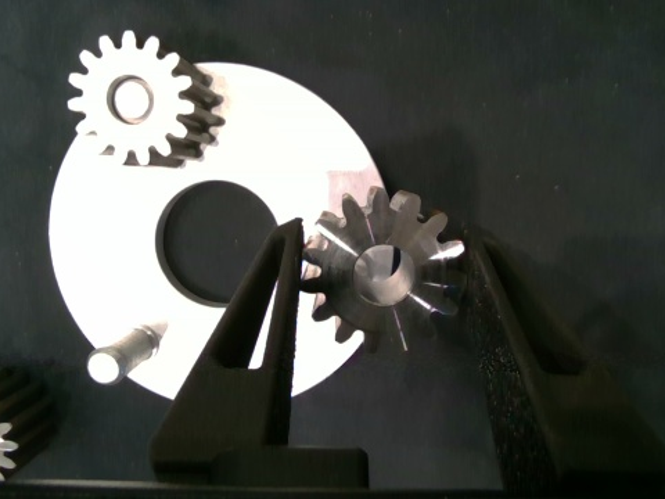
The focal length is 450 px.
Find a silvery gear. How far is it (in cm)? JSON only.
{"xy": [381, 272], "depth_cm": 11.4}
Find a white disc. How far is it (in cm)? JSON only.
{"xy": [107, 208], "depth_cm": 17.3}
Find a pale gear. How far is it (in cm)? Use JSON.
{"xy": [130, 101], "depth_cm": 14.3}
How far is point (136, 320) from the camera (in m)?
0.18
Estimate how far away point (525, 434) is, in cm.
7.6
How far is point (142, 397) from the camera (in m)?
0.19
